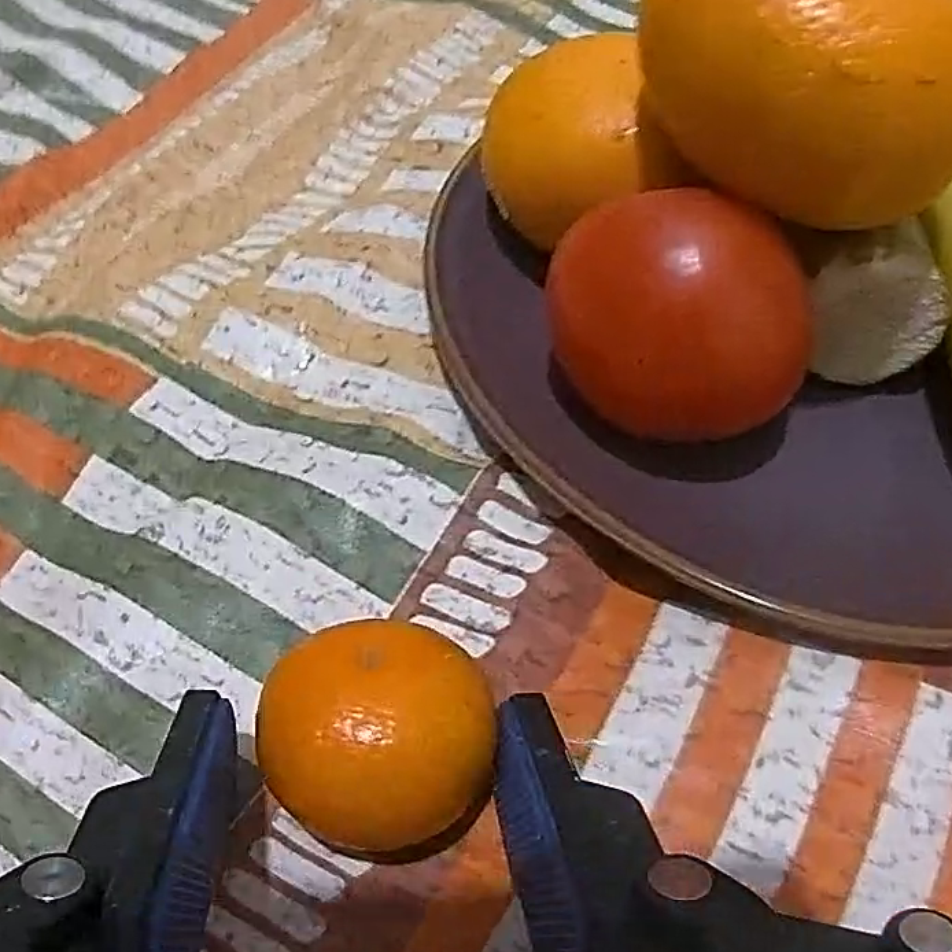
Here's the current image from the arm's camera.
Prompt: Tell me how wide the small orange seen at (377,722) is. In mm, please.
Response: Around 32 millimeters.

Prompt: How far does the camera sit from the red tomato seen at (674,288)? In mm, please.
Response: Around 128 millimeters.

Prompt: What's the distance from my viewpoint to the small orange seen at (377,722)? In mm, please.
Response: Around 105 millimeters.

